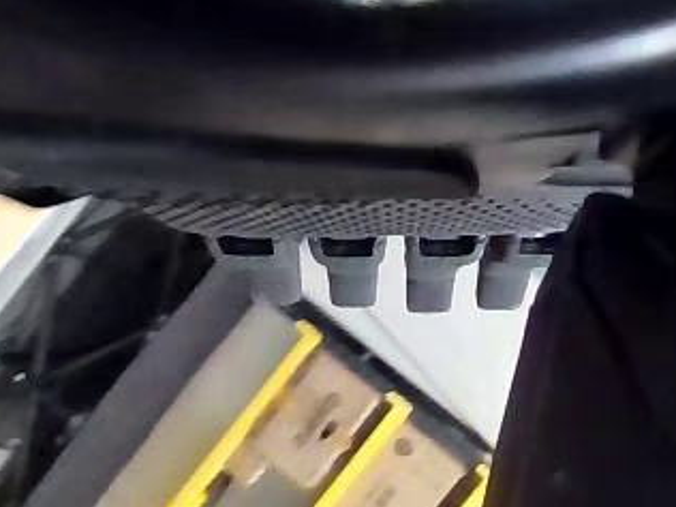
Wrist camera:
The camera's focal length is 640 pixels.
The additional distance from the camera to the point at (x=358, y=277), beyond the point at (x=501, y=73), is 9.1 cm.
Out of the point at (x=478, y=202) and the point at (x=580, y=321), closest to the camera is the point at (x=580, y=321).
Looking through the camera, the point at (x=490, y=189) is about 7.2 cm away.
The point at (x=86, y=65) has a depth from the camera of 5.4 cm.
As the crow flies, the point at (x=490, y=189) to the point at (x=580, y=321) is 2.2 cm.
